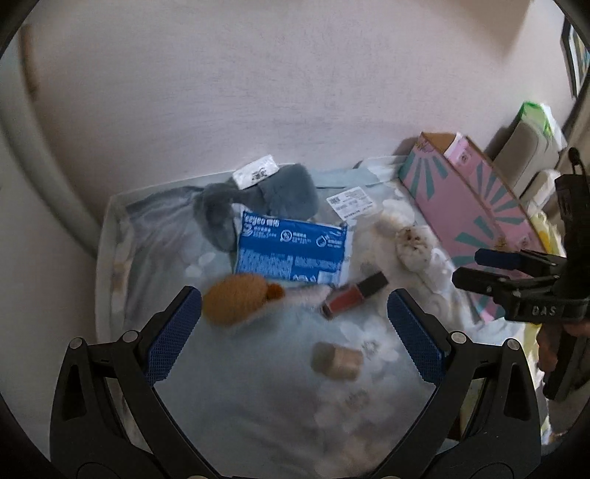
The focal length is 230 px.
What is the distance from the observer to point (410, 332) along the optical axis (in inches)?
3.23

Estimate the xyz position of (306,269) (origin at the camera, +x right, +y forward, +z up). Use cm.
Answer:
(1.5, 25.5, -3.8)

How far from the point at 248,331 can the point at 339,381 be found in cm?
12.3

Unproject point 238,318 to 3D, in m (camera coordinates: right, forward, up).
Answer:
(-0.056, 0.217, -0.084)

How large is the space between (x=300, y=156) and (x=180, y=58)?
0.198 meters

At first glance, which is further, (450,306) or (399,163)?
(399,163)

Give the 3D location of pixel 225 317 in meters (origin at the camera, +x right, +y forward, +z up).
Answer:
(-0.067, 0.210, -0.082)

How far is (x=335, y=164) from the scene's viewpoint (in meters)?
0.329

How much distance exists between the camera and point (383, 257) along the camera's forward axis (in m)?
0.306

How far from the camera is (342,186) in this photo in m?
0.339

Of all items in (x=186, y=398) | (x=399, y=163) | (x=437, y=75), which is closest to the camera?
(x=186, y=398)

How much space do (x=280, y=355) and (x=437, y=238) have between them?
31.0 cm

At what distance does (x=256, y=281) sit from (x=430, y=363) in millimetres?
186

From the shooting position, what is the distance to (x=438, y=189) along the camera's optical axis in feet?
1.039

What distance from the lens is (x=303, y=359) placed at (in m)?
0.231

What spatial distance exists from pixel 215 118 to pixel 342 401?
0.349m

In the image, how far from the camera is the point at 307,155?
0.297 m

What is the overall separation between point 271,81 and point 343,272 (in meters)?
0.228

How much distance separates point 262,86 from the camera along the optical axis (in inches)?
7.86

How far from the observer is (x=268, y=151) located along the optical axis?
27.0 centimetres

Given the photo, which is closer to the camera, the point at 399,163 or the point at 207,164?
the point at 207,164

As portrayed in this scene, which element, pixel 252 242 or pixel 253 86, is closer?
pixel 253 86

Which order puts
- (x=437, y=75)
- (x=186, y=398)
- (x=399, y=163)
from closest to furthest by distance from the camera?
(x=186, y=398)
(x=437, y=75)
(x=399, y=163)
